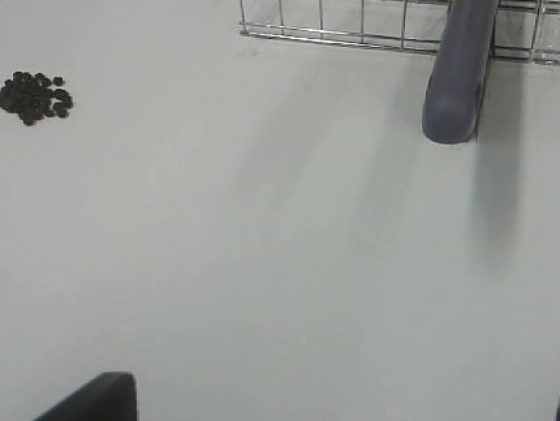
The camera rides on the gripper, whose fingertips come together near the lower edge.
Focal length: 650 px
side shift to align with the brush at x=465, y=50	Right: 6.9 centimetres
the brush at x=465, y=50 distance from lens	34.8 centimetres
